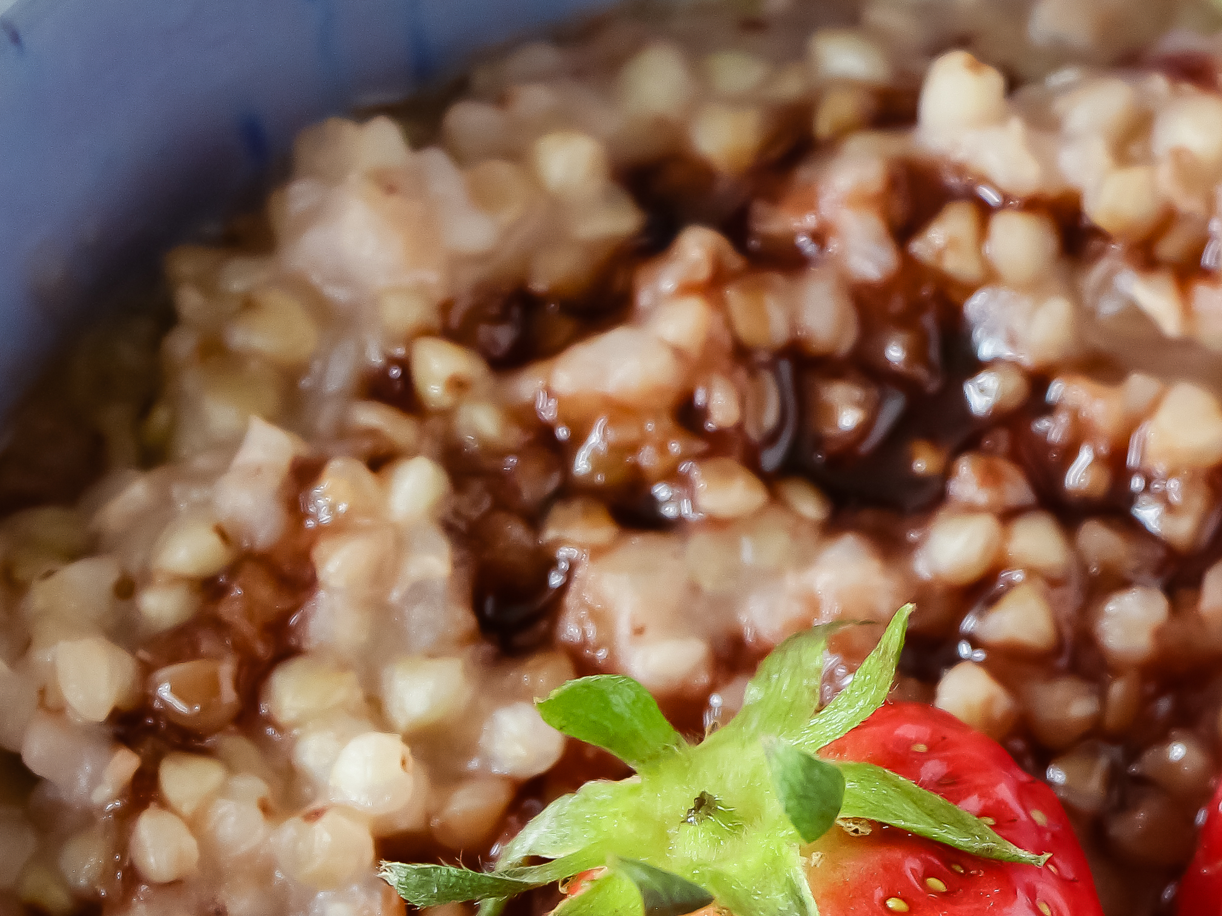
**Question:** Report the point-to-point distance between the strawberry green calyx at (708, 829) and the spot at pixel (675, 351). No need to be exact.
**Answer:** 48mm.

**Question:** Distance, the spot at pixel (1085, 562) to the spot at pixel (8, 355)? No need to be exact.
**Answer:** 69mm.

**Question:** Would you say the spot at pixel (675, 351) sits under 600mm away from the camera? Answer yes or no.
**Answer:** Yes.

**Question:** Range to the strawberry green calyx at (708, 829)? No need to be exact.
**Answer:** 211mm.

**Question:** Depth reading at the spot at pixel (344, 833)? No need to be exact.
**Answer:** 236mm.

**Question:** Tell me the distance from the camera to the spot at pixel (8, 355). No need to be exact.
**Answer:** 252mm.

